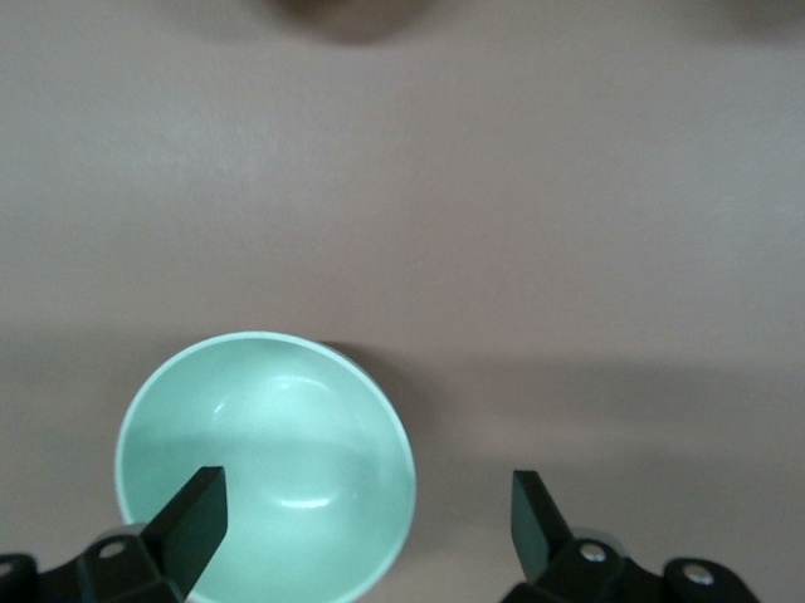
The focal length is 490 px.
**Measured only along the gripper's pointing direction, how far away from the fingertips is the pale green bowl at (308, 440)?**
roughly 0.098 m

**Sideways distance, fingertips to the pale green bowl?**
left 0.041 m

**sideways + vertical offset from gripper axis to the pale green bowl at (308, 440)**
left 0.041 m; down 0.026 m

